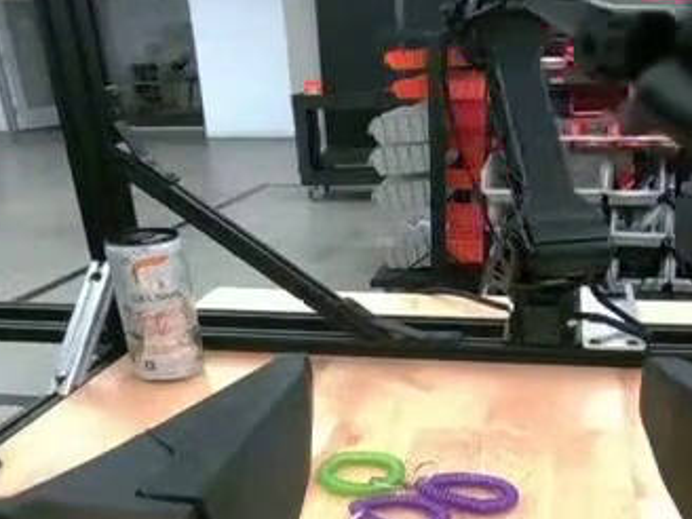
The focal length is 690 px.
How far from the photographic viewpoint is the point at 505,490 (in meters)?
0.511

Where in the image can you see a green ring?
[359,469]

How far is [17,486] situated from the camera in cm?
53.3

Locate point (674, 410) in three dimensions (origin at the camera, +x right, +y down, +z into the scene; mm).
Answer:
(47, 21, 101)

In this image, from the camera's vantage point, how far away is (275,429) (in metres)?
0.088

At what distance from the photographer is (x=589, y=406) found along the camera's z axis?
0.625 metres

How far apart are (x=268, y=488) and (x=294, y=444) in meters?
0.013

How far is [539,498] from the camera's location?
505 mm

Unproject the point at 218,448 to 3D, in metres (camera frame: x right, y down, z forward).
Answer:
(-0.013, 0.020, 0.077)

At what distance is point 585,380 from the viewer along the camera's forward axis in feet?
2.196

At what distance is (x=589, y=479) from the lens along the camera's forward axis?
526 mm

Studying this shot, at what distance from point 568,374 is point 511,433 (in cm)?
12.2

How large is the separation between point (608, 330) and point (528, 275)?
111 mm

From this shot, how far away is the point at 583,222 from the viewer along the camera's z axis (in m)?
0.607
